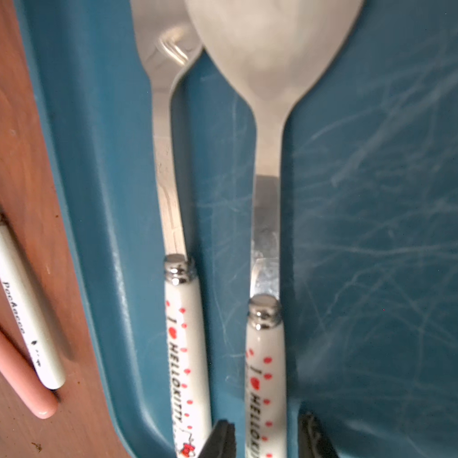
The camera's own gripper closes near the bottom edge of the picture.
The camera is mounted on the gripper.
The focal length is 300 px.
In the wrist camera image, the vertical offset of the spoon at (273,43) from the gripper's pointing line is ten centimetres up.
